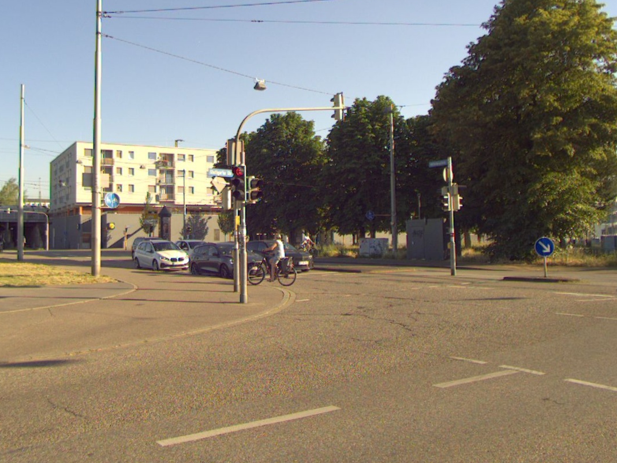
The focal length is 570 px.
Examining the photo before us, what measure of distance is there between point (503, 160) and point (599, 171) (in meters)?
9.39

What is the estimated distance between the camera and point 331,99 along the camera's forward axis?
753 inches

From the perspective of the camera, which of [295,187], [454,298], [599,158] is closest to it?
[454,298]

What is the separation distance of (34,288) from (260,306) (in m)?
6.50

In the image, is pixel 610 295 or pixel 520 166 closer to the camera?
pixel 610 295

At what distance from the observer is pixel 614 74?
35891 mm

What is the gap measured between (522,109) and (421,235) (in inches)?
371

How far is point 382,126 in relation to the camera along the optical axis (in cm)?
4957

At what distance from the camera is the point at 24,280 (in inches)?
654

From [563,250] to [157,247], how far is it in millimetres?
22453

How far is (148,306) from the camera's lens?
11981mm

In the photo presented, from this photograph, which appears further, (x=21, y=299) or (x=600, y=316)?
(x=21, y=299)

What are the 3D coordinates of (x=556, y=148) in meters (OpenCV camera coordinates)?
(13.95, -4.62, 35.01)

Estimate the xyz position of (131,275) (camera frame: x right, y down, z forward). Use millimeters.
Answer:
(-6152, 1486, 19223)

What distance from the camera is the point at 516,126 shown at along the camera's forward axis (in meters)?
33.9

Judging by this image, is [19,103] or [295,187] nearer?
[19,103]

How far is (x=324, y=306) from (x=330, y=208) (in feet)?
157

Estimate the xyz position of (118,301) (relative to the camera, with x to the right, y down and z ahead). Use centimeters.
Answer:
(-423, 152, 1227)

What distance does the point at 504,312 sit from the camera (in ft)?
35.8

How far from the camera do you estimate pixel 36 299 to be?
12076mm

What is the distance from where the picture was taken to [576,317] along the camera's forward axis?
1037 cm

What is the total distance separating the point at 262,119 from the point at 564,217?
31866 mm

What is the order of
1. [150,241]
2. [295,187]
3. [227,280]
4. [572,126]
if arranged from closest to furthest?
[227,280] < [150,241] < [572,126] < [295,187]
